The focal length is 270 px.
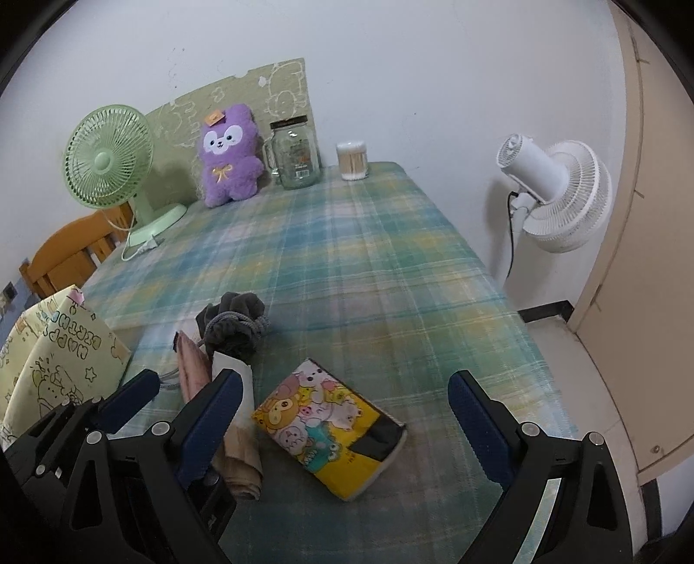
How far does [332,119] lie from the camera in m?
0.492

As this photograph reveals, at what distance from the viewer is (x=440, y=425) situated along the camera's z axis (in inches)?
5.37

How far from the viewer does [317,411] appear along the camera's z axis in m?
0.133

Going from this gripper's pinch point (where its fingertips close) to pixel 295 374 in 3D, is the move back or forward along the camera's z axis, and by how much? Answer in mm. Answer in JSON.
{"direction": "forward", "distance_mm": 21}

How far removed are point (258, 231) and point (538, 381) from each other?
0.370 meters

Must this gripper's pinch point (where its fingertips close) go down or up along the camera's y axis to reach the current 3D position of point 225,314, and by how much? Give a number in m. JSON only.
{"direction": "up", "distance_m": 0.025}

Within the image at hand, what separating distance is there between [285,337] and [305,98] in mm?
527

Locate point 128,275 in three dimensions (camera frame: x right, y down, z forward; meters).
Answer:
(-0.374, -0.040, 0.348)

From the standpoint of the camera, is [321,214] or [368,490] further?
[321,214]

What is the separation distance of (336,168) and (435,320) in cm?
47.3

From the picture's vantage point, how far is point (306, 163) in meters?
0.454

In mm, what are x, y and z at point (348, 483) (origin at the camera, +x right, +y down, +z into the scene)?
(2, 85, 102)

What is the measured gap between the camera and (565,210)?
1.254 ft

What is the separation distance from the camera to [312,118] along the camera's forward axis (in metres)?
0.487

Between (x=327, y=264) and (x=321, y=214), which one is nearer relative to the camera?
(x=327, y=264)

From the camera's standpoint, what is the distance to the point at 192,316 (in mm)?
241

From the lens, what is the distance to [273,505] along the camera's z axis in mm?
111

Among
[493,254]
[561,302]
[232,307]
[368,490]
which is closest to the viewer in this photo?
[368,490]

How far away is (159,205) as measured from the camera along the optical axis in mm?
568

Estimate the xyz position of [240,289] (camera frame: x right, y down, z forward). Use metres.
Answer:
(-0.108, -0.009, 0.262)

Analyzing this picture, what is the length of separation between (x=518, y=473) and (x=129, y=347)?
32.9cm

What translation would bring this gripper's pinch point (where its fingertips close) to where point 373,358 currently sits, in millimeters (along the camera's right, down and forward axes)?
(18, 5, 51)

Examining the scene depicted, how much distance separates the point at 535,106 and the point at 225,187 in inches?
31.53

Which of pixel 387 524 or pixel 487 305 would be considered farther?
pixel 487 305

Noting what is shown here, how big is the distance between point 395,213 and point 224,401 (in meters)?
0.315

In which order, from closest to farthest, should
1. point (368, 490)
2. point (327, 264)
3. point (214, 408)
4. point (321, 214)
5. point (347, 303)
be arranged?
point (214, 408) < point (368, 490) < point (347, 303) < point (327, 264) < point (321, 214)

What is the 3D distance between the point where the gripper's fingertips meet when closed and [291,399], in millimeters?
37
